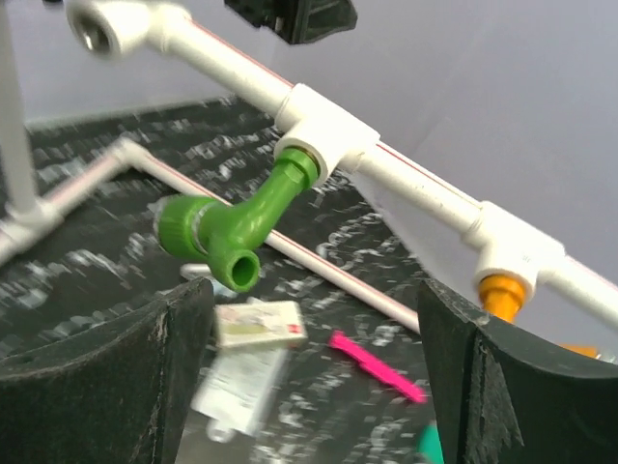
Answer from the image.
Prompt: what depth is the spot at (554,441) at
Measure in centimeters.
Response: Around 5.9 centimeters

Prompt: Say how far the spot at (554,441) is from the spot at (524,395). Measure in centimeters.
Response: Around 0.8 centimeters

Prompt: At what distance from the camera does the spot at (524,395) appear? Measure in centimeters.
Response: Around 6.6 centimeters

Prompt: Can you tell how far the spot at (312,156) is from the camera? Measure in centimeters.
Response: Around 25.2 centimeters

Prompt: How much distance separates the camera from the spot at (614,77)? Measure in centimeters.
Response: Around 49.0 centimeters

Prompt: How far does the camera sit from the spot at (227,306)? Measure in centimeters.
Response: Around 55.0 centimeters

